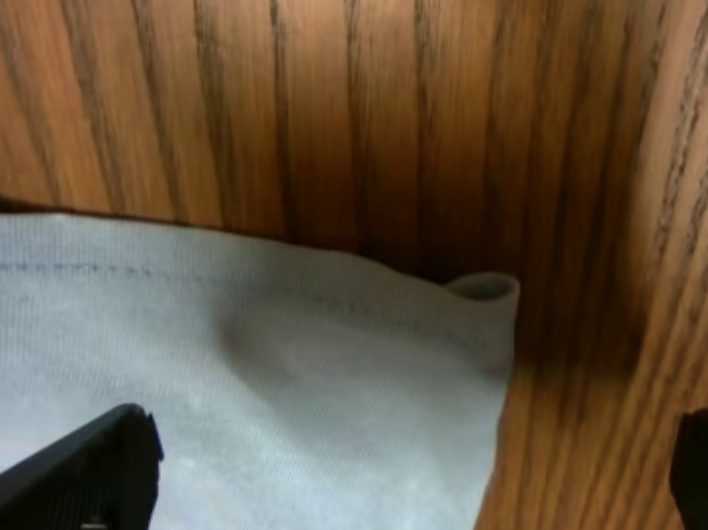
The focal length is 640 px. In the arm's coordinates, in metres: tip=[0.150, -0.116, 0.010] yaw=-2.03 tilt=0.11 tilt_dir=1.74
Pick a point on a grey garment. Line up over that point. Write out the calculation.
Grey garment: pixel (313, 366)
Going straight down, the gripper lands at: (425, 351)
Error right in the picture ≈ -0.021 m
Error up in the picture ≈ -0.006 m
Picture right, in the arm's axes = (cos(yaw), sin(yaw)) = (cos(-2.03), sin(-2.03)) = (-0.443, -0.896)
Picture up, in the arm's axes = (-sin(yaw), cos(yaw)) = (0.896, -0.443)
Move = error right × picture right + error up × picture up = -0.021 × (-0.443, -0.896) + (-0.006) × (0.896, -0.443) = (0.004, 0.021) m
New position = tip + move = (0.150, -0.116) + (0.004, 0.021) = (0.154, -0.095) m
Distance to move = √(0.004² + 0.021²) = 0.021 m
Already lined up (within 0.02 m)? 0.021 ≥ 0.02, so no
